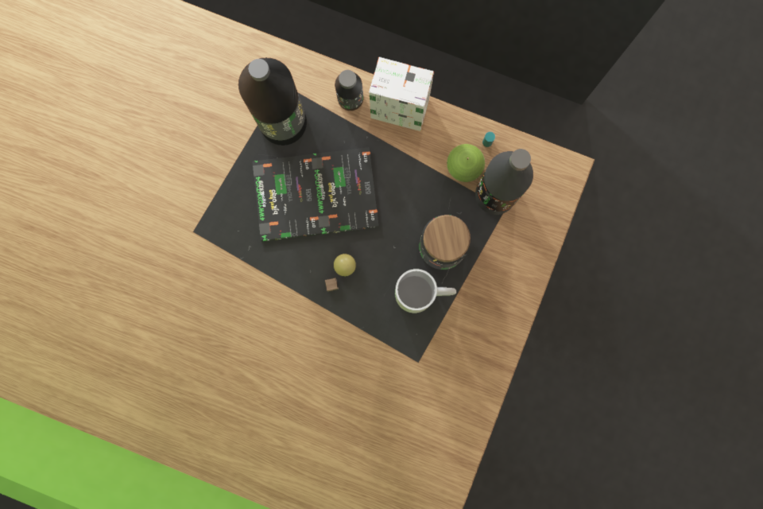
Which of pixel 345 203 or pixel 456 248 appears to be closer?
pixel 456 248

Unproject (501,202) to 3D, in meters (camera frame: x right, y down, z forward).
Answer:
(0.201, -0.088, 1.459)

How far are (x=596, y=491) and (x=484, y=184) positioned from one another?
105.8 centimetres

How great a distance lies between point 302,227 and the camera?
1577 mm

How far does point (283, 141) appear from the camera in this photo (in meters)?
1.580

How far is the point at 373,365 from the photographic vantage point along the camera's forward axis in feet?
5.123

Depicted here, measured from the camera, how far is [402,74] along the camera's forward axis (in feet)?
4.763

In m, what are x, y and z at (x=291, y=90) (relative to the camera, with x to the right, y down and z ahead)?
(-0.143, -0.260, 1.375)

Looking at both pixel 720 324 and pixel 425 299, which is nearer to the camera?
pixel 425 299

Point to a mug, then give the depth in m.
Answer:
(418, 290), 1.571 m

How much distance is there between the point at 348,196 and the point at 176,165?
0.324m

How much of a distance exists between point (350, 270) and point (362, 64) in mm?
897

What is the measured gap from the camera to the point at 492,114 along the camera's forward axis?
7.402ft

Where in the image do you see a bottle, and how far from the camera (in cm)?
(505,181), 137.2 cm

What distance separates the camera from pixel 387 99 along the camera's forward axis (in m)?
1.462

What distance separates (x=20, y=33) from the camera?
1.633m

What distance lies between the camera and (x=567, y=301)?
2.202 m

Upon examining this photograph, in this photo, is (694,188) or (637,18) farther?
(694,188)

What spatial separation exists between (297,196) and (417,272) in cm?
27.0
